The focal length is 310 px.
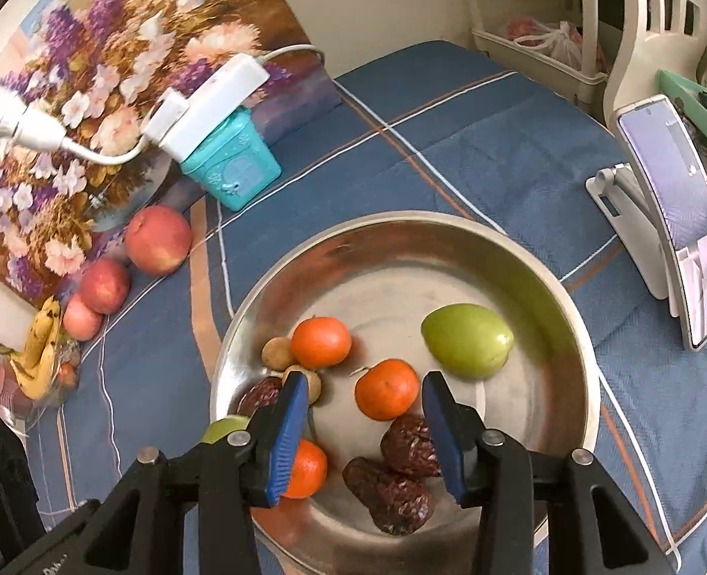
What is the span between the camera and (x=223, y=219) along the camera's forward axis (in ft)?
1.01

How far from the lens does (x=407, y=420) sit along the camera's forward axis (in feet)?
0.48

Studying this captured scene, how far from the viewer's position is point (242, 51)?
0.24 meters

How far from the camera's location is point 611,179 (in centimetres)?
16.4

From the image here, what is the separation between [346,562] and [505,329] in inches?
6.28

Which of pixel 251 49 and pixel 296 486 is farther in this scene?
pixel 251 49

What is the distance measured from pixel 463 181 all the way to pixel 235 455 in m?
0.23

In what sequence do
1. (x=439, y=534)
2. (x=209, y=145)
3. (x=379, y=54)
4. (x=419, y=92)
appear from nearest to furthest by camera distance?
(x=439, y=534) → (x=209, y=145) → (x=419, y=92) → (x=379, y=54)

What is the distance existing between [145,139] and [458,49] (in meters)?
0.40

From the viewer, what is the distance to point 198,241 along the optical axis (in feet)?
1.01

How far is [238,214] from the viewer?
29.9 centimetres

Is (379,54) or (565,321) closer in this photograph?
(565,321)

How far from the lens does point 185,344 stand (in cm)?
24.8

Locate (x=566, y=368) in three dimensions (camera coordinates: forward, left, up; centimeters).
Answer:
(13.0, -11.1, -4.2)

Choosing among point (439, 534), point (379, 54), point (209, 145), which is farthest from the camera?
point (379, 54)

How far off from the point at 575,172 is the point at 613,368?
0.512 feet

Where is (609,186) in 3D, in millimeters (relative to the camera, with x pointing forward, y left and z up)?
(169, -195, 81)

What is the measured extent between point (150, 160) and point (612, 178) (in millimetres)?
456

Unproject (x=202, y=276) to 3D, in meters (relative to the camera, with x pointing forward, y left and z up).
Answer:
(0.274, 0.145, 0.011)

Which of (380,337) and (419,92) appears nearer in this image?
(380,337)

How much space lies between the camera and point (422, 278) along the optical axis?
19.9 cm

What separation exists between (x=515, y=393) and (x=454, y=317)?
5.9 cm

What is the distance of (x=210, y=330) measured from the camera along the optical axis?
241mm
